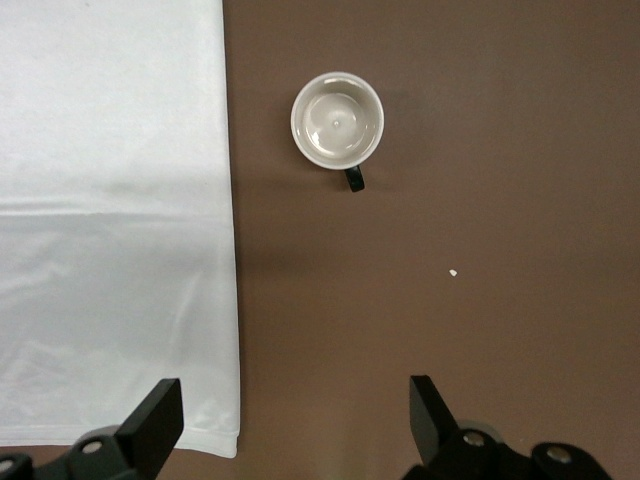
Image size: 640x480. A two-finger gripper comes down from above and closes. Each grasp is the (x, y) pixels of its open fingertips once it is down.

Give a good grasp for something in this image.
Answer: [[284, 123], [310, 126]]

